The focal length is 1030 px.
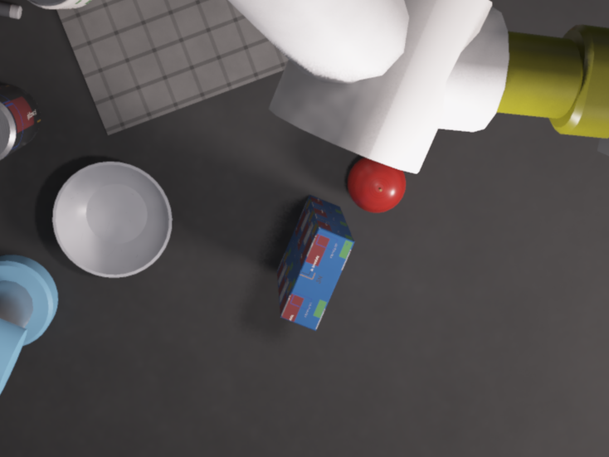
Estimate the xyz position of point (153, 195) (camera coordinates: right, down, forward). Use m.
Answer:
(-0.159, -0.035, 1.081)

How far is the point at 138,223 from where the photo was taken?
1.10m

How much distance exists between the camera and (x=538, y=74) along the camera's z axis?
65.1 cm

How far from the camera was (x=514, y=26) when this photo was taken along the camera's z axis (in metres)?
1.08

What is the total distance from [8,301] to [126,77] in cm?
25.7

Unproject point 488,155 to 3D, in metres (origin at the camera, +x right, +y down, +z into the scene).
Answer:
(0.196, -0.078, 1.104)

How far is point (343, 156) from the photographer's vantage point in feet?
3.60

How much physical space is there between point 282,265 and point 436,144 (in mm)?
209

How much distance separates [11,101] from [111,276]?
8.27 inches

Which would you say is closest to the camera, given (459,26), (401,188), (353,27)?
(353,27)

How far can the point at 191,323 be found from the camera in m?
1.13

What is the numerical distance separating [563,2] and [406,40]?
0.53m

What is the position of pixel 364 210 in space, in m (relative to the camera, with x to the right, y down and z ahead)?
(0.063, -0.019, 1.077)

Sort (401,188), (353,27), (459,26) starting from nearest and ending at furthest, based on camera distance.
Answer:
(353,27) → (459,26) → (401,188)

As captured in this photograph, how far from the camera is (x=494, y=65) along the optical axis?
629mm

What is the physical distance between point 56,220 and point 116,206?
0.07 m

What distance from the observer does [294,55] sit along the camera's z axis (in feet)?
1.94

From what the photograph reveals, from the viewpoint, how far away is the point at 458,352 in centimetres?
115.0

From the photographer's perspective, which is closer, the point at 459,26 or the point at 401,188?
the point at 459,26

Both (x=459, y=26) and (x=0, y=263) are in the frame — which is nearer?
(x=459, y=26)

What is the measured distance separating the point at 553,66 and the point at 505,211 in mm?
476

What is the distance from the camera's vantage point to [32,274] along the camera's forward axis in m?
1.07

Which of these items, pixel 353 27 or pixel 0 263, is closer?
pixel 353 27
